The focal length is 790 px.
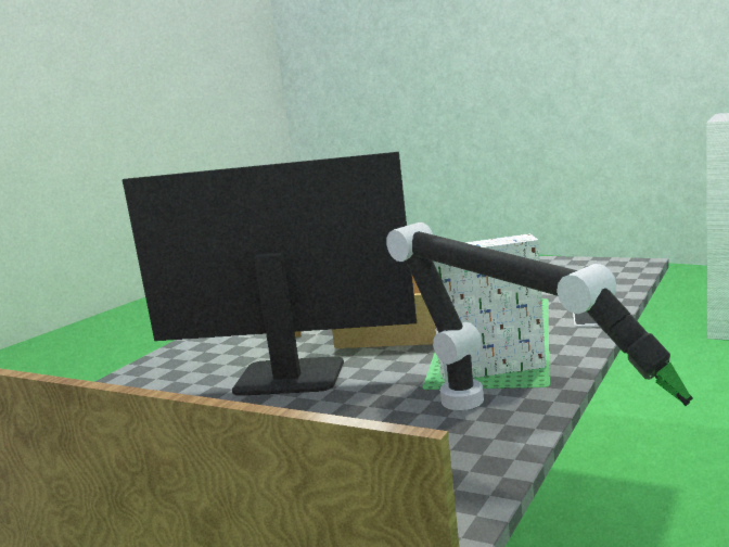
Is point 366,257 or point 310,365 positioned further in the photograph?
point 310,365

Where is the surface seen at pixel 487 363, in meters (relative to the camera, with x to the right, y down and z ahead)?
(0.248, 0.180, 1.576)

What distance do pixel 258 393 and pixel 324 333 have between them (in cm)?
35.9

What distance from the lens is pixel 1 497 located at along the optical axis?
4.403 ft

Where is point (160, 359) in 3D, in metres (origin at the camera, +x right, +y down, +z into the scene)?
(-0.496, 0.209, 1.914)

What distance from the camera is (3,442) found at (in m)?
1.289

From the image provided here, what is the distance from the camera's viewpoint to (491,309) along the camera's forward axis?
1.548m

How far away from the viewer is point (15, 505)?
1327mm

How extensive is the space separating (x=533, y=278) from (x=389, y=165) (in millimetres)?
438

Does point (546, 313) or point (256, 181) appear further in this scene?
point (546, 313)

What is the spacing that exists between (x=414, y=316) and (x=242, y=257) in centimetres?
37.9

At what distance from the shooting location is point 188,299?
5.519 feet

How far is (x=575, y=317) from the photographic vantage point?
1.830 metres

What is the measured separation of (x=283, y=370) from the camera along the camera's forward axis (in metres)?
1.669

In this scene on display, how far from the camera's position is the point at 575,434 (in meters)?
2.774

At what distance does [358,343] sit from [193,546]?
2.527 ft
